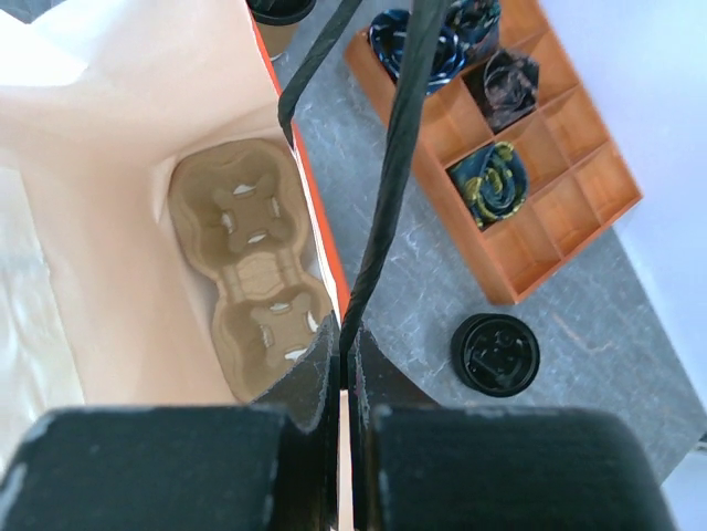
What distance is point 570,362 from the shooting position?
22.19 inches

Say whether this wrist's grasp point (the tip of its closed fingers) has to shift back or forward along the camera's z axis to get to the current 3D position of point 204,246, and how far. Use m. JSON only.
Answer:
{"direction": "forward", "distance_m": 0.214}

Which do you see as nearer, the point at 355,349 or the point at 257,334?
the point at 355,349

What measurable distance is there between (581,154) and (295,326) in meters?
0.468

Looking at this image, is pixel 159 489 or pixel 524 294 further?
pixel 524 294

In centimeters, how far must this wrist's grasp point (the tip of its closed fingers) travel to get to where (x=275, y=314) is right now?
22.7

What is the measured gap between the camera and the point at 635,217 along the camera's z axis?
60.0 cm

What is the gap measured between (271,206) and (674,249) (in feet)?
1.792

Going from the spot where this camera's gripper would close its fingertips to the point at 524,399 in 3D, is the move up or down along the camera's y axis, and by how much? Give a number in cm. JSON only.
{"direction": "down", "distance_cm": 14.4}

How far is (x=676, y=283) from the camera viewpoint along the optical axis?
596 millimetres

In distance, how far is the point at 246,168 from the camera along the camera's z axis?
1.194 ft

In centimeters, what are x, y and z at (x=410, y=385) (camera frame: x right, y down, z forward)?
(1.2, 2.4, 8.8)

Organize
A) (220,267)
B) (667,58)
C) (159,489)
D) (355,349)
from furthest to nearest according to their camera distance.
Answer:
(667,58) → (220,267) → (355,349) → (159,489)

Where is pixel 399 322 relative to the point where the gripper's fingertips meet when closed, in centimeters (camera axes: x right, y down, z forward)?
(5.6, 4.2, 33.9)

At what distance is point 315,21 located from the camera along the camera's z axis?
1.617 feet

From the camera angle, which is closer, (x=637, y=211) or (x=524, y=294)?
(x=524, y=294)

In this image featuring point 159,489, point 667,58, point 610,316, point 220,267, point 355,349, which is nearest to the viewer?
point 159,489

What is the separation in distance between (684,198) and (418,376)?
1.328 feet

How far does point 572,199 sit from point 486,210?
0.533 feet

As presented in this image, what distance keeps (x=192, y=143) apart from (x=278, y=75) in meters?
0.174

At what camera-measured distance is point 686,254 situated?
0.566 meters

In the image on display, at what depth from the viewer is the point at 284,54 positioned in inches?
18.75

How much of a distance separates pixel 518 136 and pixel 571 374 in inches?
12.50

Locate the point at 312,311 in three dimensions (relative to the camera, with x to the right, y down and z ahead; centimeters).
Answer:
(-3.4, 3.8, 37.0)

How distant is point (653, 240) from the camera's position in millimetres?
594

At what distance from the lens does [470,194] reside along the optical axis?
1.558 feet

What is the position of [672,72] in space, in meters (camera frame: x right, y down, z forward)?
(0.363, -0.219, 0.484)
